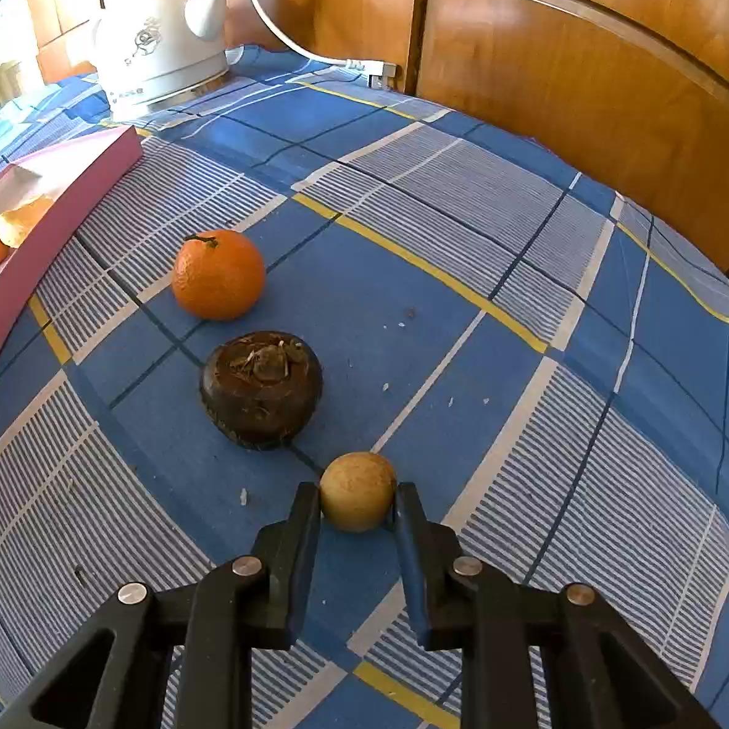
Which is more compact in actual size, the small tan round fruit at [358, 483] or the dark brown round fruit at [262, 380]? small tan round fruit
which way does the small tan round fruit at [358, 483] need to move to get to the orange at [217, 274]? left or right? left
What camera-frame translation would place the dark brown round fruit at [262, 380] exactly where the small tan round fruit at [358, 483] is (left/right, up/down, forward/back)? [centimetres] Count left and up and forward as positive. (-3, -3, -1)
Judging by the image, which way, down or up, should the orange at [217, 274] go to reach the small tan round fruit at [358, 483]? down
